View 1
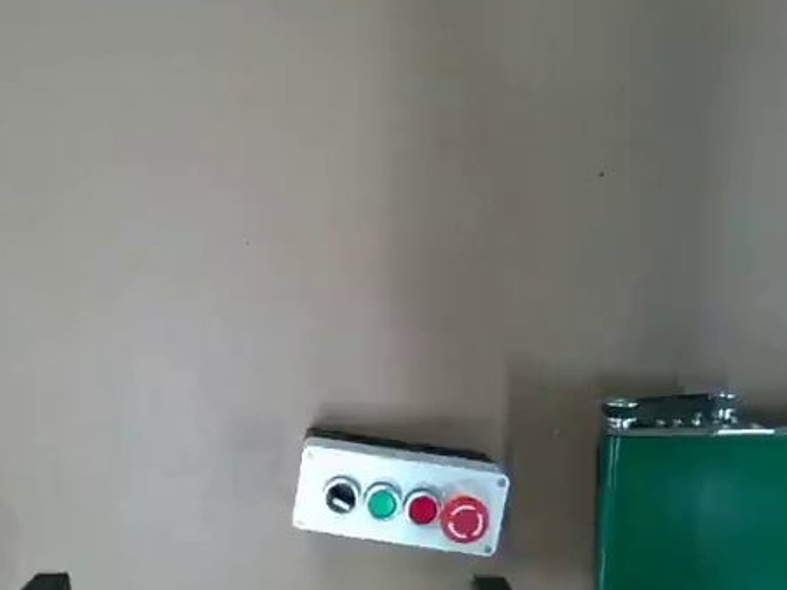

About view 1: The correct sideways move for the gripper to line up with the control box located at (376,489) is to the right.
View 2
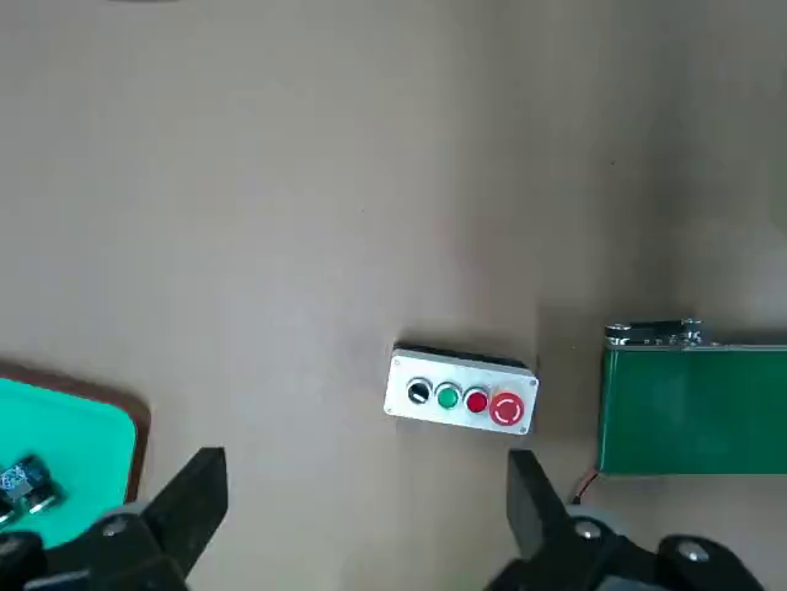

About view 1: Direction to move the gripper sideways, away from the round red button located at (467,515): left.
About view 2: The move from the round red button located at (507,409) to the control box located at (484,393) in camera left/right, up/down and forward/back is 2.2 cm left, 1.6 cm up and 1.1 cm forward.
